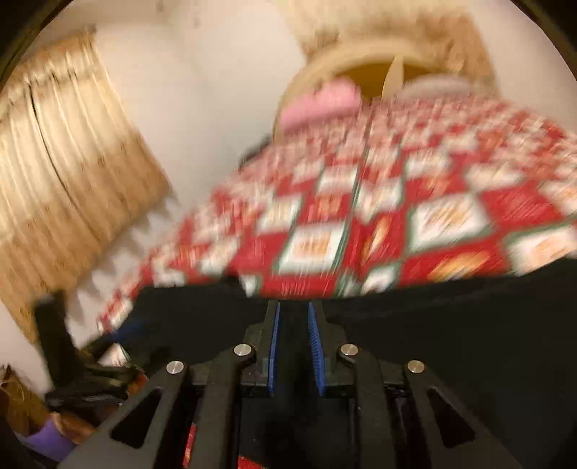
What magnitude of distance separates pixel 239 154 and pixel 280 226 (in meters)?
2.038

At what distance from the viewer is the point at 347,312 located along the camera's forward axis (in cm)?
14.1

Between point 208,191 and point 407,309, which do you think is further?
point 208,191

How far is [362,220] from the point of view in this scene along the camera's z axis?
267 mm

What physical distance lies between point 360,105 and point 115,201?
5.437 feet

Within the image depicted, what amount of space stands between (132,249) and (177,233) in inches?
37.51

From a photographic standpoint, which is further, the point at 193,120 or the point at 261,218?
the point at 193,120

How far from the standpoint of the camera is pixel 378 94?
1.243 metres

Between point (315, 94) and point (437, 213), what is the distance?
4.806 feet

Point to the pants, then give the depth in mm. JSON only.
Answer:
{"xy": [433, 325], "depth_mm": 102}

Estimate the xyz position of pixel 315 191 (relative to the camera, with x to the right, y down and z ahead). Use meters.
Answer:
(0.045, -0.105, 0.394)

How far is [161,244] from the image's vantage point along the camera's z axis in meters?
0.625

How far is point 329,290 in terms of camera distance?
20.3 centimetres

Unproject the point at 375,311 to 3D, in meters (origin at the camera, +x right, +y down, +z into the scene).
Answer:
(0.054, 0.040, 0.131)

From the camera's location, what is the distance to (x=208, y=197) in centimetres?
82.9

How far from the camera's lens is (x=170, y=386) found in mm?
51

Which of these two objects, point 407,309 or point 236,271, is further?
point 236,271

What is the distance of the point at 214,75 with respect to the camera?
61.44 inches
